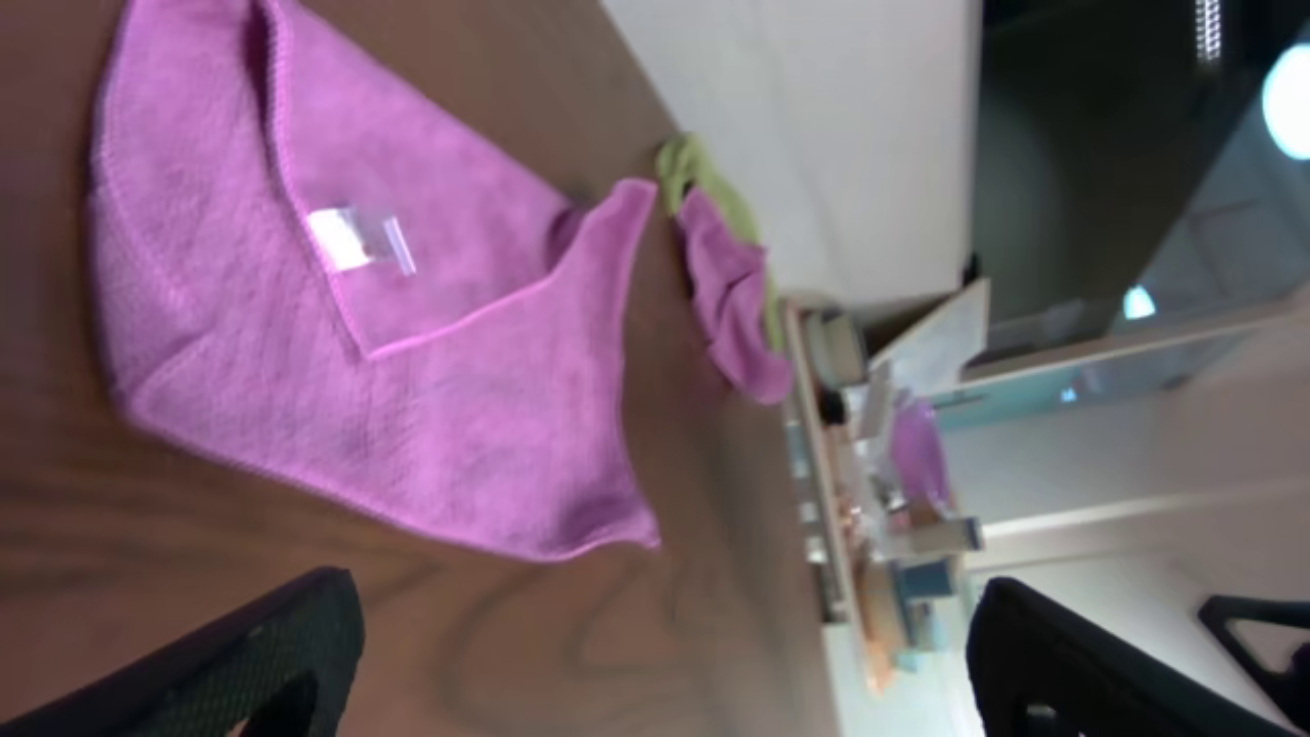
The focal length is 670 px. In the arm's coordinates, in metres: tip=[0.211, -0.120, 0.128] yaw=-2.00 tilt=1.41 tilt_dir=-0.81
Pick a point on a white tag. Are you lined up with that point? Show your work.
White tag: at (334, 228)
Where the gripper would land if it went straight down: (33, 701)
Error right in the image ~ 0.006 m
Error up in the image ~ 0.162 m
Image right, in the arm's axes = (cos(yaw), sin(yaw)) = (cos(-2.00), sin(-2.00)) = (-0.416, -0.909)
Image up, in the arm's axes = (-sin(yaw), cos(yaw)) = (0.909, -0.416)
Move = error right * image right + error up * image up = 0.006 * (-0.416, -0.909) + 0.162 * (0.909, -0.416) = (0.145, -0.073) m
New position = tip + move = (0.211, -0.120) + (0.145, -0.073) = (0.356, -0.193) m
Length of the move = sqrt(0.145**2 + (-0.073)**2) = 0.162 m
Lined up (within 0.02 m)? 0.162 >= 0.02, so no
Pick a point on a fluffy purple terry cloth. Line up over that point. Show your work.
Fluffy purple terry cloth: at (416, 392)
Where the gripper would land if it went straight down: (33, 701)
Error right in the image ~ 0.064 m
Error up in the image ~ 0.127 m
Image right, in the arm's axes = (cos(yaw), sin(yaw)) = (cos(-2.00), sin(-2.00)) = (-0.416, -0.909)
Image up, in the arm's axes = (-sin(yaw), cos(yaw)) = (0.909, -0.416)
Move = error right * image right + error up * image up = 0.064 * (-0.416, -0.909) + 0.127 * (0.909, -0.416) = (0.089, -0.111) m
New position = tip + move = (0.211, -0.120) + (0.089, -0.111) = (0.300, -0.231) m
Length of the move = sqrt(0.089**2 + (-0.111)**2) = 0.142 m
Lined up already (within 0.02 m)? 0.142 >= 0.02, so no
